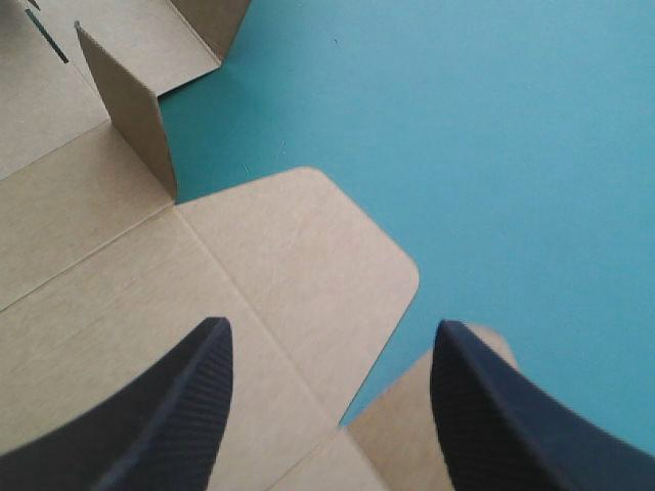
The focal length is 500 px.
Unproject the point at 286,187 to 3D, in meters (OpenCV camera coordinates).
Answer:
(-0.029, -0.024, 0.361)

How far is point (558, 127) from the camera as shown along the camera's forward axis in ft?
1.270

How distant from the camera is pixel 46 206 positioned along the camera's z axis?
1.167ft

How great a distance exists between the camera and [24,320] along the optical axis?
1.010ft

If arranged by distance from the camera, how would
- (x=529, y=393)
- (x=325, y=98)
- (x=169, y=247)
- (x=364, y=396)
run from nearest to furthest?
(x=529, y=393)
(x=364, y=396)
(x=169, y=247)
(x=325, y=98)

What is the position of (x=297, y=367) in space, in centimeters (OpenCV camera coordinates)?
(-1.7, 8.3, 28.8)

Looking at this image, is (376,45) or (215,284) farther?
(376,45)

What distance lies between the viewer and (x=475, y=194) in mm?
354

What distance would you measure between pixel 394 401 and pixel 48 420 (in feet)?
0.613

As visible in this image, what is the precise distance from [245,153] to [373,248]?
0.407 ft

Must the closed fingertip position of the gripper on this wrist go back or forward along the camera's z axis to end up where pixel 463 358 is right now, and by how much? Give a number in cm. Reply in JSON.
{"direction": "back", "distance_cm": 2.4}

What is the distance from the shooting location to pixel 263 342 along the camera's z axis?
297mm

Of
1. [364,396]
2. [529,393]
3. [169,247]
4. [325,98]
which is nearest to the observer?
[529,393]

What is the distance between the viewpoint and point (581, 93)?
407 mm

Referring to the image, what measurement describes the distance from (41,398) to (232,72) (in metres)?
0.282

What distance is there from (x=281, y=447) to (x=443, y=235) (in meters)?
0.164

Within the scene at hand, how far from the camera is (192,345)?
0.101 metres

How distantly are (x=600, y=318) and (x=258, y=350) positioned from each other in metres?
0.203

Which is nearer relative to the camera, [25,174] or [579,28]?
[25,174]

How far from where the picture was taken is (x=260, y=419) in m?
0.273

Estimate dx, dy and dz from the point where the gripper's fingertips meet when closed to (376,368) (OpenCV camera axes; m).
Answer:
(0.027, 0.051, 0.165)

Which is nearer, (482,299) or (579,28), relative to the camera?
(482,299)

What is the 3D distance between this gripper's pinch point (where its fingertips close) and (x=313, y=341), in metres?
0.179

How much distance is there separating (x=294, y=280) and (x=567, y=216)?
0.189m

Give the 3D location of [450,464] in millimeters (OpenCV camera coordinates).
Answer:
(26, 51, 107)

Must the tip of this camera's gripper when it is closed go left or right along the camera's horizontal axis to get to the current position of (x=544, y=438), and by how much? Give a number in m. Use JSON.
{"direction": "right", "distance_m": 0.030}

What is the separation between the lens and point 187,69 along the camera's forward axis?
42.7 centimetres
